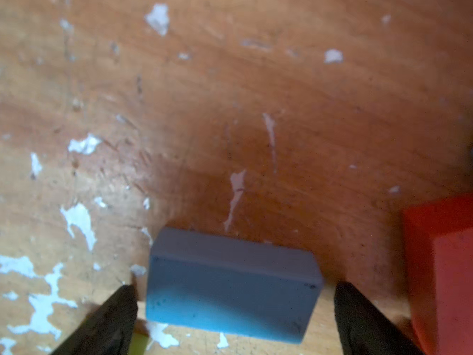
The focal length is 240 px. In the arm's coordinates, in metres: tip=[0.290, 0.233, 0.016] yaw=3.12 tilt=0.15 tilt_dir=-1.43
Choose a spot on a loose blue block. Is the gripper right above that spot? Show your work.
Loose blue block: at (231, 286)
Where the gripper would land: (238, 297)
Gap right in the image ~ -0.002 m
Gap up in the image ~ 0.016 m
Image right, in the arm's axes = (cos(yaw), sin(yaw)) = (cos(3.12), sin(3.12)) = (-1.000, 0.022)
Image up, in the arm's axes = (-sin(yaw), cos(yaw)) = (-0.022, -1.000)
Move = gap right * image right + gap up * image up = -0.002 * (-1.000, 0.022) + 0.016 * (-0.022, -1.000) = (0.002, -0.016) m
New position = tip + move = (0.290, 0.233) + (0.002, -0.016) = (0.292, 0.217) m
Length of the move = sqrt(0.002**2 + (-0.016)**2) = 0.016 m
Lined up (within 0.02 m)? 0.016 < 0.02, so yes
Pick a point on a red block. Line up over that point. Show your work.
Red block: at (466, 278)
Where the gripper would land: (238, 297)
Gap right in the image ~ 0.073 m
Gap up in the image ~ 0.023 m
Image right, in the arm's axes = (cos(yaw), sin(yaw)) = (cos(3.12), sin(3.12)) = (-1.000, 0.022)
Image up, in the arm's axes = (-sin(yaw), cos(yaw)) = (-0.022, -1.000)
Move = gap right * image right + gap up * image up = 0.073 * (-1.000, 0.022) + 0.023 * (-0.022, -1.000) = (-0.074, -0.021) m
New position = tip + move = (0.290, 0.233) + (-0.074, -0.021) = (0.216, 0.212) m
Length of the move = sqrt((-0.074)**2 + (-0.021)**2) = 0.077 m
Lined up before moving (within 0.02 m)? 0.077 >= 0.02, so no
